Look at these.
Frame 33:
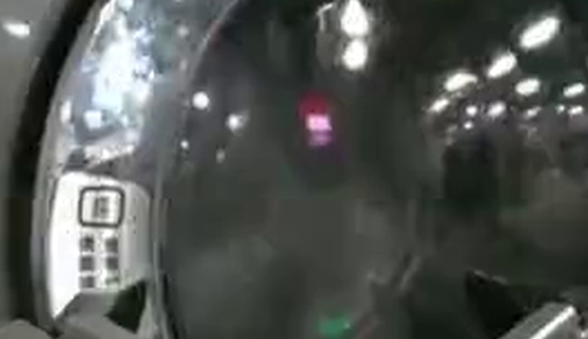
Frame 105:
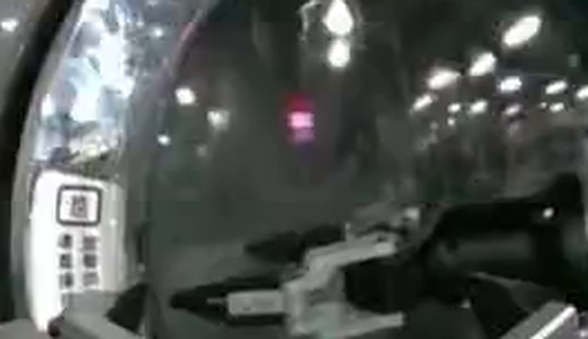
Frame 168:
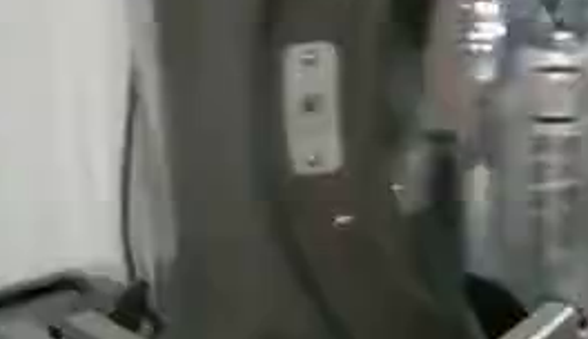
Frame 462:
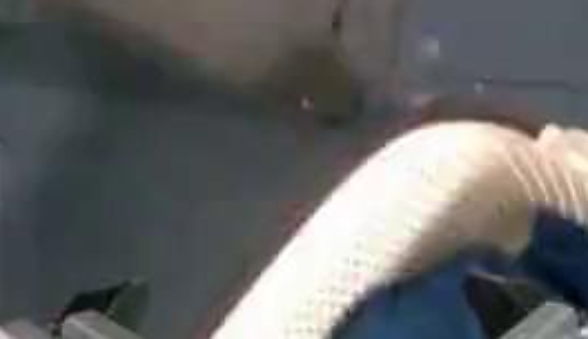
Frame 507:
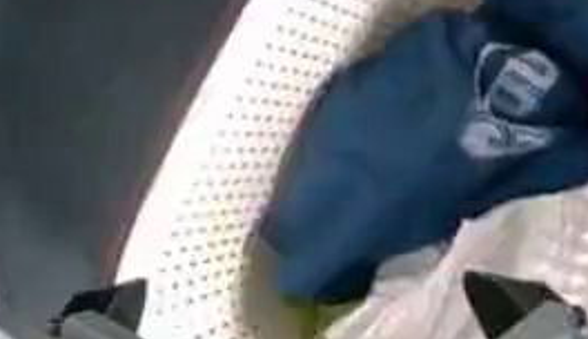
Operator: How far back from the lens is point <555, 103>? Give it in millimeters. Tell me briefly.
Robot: Point <555, 103> sits about 417 mm away.
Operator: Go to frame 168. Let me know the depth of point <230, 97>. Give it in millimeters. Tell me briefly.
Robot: Maybe 486 mm.
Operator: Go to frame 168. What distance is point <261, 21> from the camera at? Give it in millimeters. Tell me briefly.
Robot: That's 476 mm.
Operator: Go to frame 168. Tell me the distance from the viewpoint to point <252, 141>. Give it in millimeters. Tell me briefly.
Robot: Its depth is about 493 mm.
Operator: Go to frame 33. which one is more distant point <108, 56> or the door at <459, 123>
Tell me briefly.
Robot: The door at <459, 123>, it's more distant.
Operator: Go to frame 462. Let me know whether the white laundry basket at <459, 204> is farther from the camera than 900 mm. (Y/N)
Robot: N
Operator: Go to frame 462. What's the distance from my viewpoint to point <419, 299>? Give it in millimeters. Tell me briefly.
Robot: Approximately 454 mm.
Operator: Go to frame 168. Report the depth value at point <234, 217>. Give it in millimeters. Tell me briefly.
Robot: Approximately 502 mm.
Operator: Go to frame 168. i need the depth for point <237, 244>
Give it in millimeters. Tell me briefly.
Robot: Close to 506 mm.
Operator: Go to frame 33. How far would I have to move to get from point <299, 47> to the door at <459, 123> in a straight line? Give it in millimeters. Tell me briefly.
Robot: Looks like 149 mm.
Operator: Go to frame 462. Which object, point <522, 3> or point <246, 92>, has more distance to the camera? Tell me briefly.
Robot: Point <522, 3>, I'd say.
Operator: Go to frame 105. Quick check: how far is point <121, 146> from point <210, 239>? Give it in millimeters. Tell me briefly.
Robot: Roughly 105 mm.
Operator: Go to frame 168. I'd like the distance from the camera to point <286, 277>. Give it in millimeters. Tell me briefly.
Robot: I'd say 516 mm.
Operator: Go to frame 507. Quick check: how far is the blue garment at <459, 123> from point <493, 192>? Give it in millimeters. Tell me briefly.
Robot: It's about 48 mm.
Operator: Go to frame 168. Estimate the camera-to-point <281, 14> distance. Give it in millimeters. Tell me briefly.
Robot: I'd estimate 476 mm.
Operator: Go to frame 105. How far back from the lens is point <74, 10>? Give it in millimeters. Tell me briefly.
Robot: About 470 mm from the camera.
